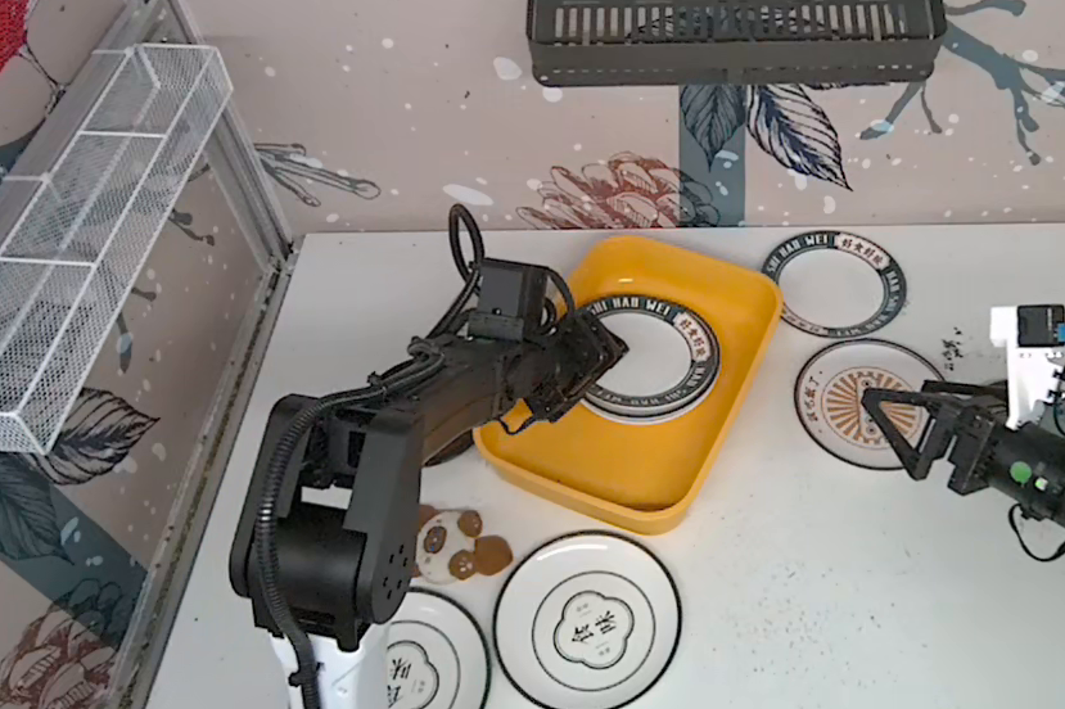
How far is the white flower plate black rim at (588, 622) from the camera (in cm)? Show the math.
Opposite edges: (521, 556), (654, 689)
Actual size: about 18.1 cm
Size in the image = sqrt((654 - 521)^2 + (689 - 556)^2) = 188 px
Focal length: about 930 px
Distance from the camera = focal length * actual size / size in the image = 930 * 18.1 / 188 = 89.5 cm
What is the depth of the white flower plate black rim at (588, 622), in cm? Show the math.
Opposite edges: (521, 688), (654, 556)
Actual size: about 17.3 cm
Size in the image = sqrt((654 - 521)^2 + (688 - 556)^2) = 187 px
Distance from the camera = focal length * actual size / size in the image = 930 * 17.3 / 187 = 86.0 cm
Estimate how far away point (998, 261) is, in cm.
120.5
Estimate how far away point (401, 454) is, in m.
0.558
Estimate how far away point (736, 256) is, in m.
1.199
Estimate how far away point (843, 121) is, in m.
1.151
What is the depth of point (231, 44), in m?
1.052
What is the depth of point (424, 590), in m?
0.909
